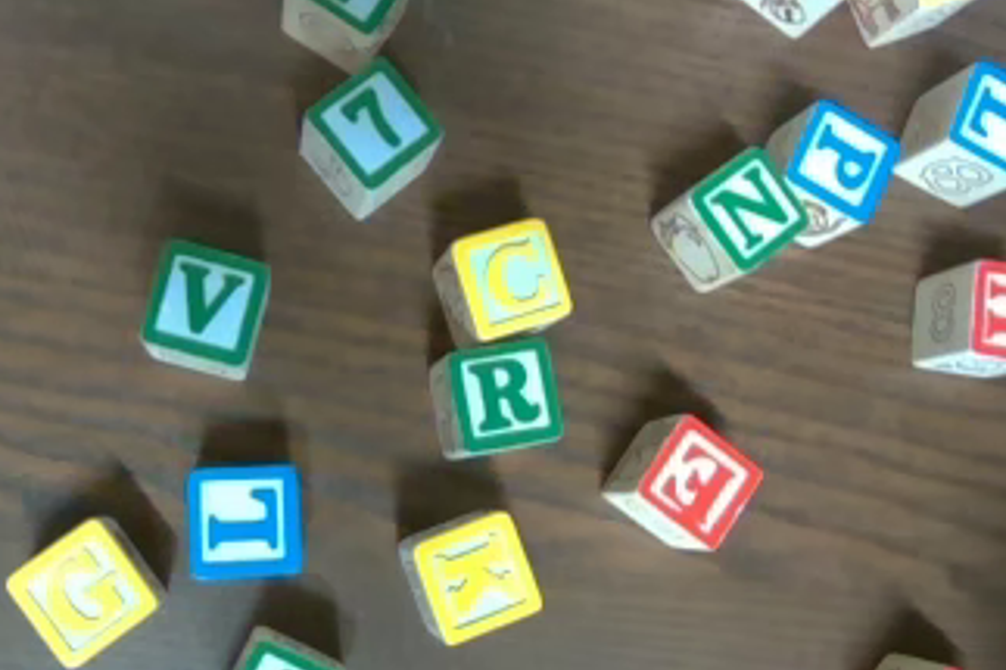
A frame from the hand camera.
Width across the cube near [82, 590], please. About 0.033 metres, judging by the image.
How far back from the lens is the cube near [82, 590]? Approximately 0.271 metres.
